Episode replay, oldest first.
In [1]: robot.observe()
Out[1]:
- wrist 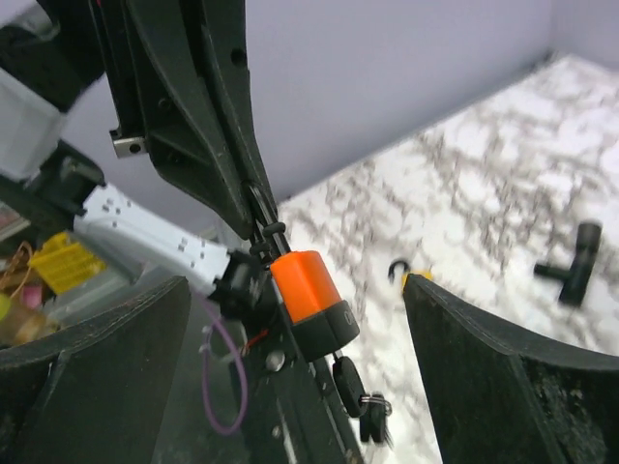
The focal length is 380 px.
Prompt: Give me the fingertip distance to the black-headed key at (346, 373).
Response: 1.7 in

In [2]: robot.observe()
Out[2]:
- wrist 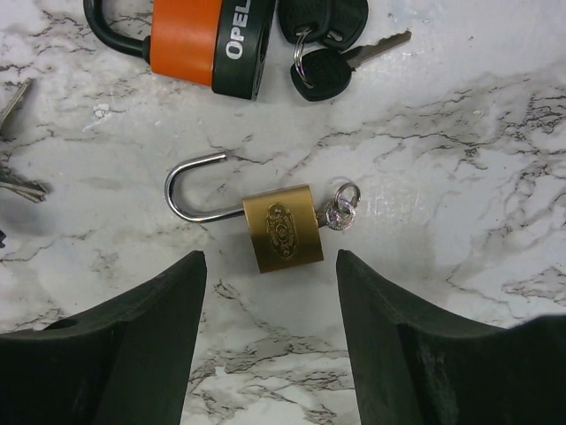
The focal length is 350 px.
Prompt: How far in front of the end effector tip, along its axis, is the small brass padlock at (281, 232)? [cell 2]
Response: 0.6 in

